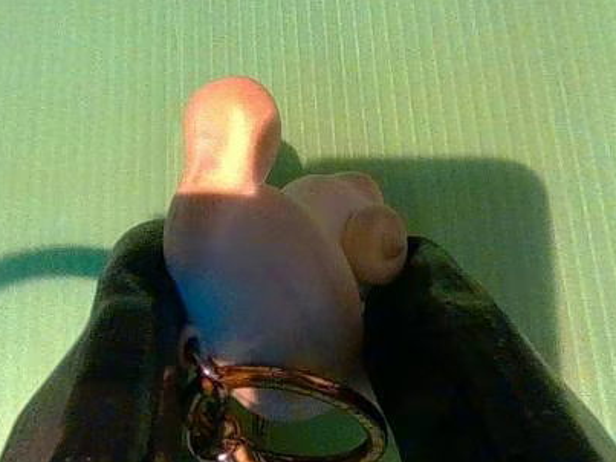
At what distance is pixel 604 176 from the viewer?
4.82 inches

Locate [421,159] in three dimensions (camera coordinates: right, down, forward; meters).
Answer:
(0.021, -0.013, 0.119)

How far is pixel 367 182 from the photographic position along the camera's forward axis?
0.11 meters

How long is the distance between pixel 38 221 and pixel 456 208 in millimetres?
76

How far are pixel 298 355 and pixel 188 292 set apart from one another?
0.02 m

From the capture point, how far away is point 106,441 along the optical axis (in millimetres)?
58

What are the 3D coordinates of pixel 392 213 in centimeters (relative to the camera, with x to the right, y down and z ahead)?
(1.3, -0.3, 10.1)

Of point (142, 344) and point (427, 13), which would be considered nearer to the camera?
point (142, 344)

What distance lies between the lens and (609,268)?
116 millimetres

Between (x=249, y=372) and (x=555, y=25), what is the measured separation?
0.320ft

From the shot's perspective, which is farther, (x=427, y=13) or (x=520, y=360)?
(x=427, y=13)

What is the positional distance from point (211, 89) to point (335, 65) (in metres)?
0.04

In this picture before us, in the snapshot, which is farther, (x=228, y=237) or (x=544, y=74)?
(x=544, y=74)

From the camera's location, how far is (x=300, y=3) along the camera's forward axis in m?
0.13

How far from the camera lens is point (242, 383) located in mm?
83

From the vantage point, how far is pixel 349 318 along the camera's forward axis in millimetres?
89

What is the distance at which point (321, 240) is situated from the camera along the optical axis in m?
0.09

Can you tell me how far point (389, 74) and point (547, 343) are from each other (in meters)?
0.06

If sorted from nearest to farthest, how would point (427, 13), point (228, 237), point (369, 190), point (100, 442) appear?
1. point (100, 442)
2. point (228, 237)
3. point (369, 190)
4. point (427, 13)

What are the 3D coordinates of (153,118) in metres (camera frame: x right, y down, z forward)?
(-0.030, -0.021, 0.116)

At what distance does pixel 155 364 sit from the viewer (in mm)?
67

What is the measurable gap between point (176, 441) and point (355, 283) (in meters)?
0.03

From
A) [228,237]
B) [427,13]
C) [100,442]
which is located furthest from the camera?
[427,13]
